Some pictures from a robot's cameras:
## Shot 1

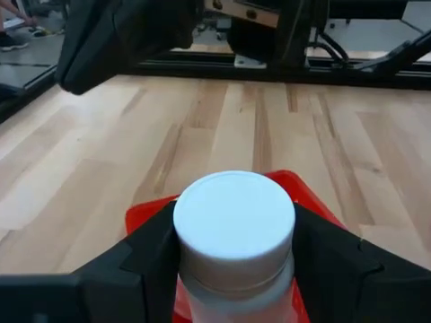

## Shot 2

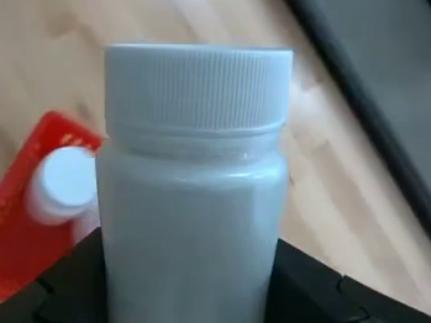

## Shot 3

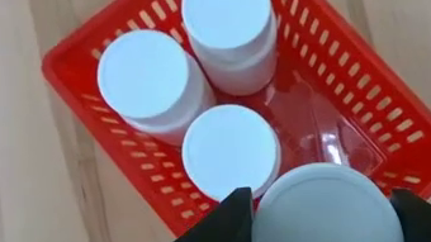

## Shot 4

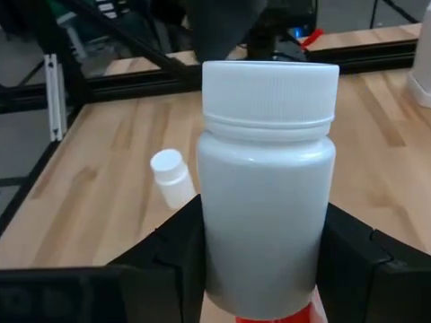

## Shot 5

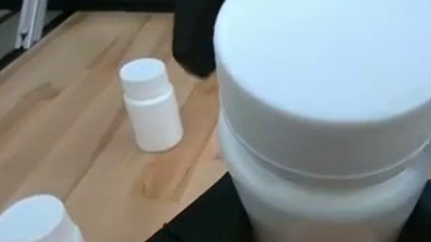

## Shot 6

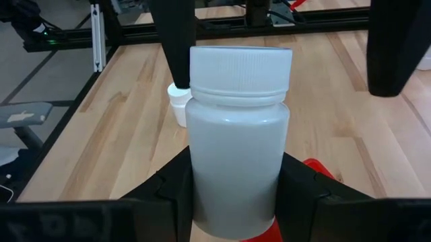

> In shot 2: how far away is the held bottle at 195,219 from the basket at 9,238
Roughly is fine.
20 centimeters
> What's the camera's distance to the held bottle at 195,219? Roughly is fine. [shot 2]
7 centimeters
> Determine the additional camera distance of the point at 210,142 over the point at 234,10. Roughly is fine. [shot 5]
34 centimeters
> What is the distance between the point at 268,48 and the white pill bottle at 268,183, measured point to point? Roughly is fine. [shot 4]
50 centimeters
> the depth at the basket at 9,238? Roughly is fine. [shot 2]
22 centimeters
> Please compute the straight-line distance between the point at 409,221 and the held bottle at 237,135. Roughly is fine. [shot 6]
4 centimeters
